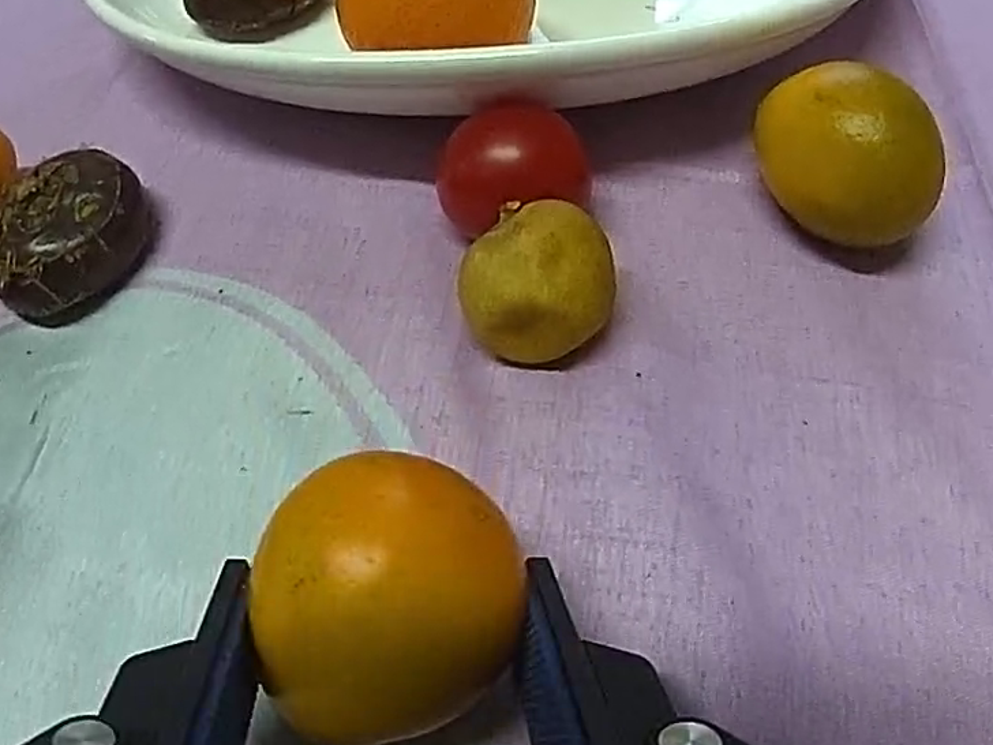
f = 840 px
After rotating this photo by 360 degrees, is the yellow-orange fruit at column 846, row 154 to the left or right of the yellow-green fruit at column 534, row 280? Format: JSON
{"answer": "right"}
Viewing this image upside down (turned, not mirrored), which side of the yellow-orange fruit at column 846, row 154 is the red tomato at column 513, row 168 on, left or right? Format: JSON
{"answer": "right"}
